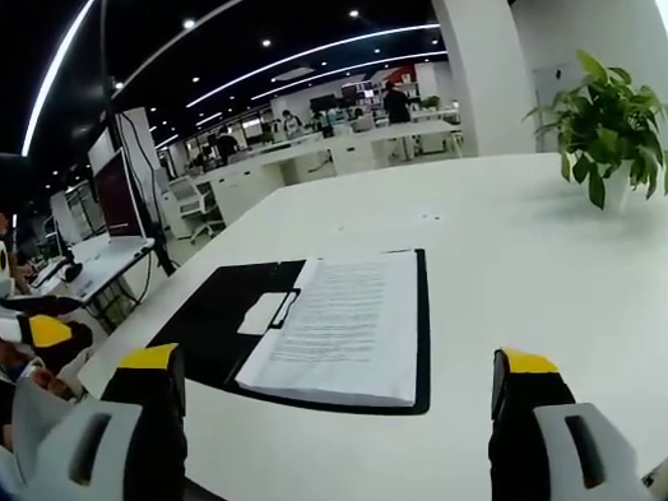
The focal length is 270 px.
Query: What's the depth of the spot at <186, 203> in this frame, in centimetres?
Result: 303.7
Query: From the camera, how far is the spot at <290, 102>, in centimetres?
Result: 573.5
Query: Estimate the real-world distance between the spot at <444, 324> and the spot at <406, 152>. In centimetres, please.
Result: 476.9
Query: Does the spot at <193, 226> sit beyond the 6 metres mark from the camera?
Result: no
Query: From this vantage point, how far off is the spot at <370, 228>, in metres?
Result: 0.621
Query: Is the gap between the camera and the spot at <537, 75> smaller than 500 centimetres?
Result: yes
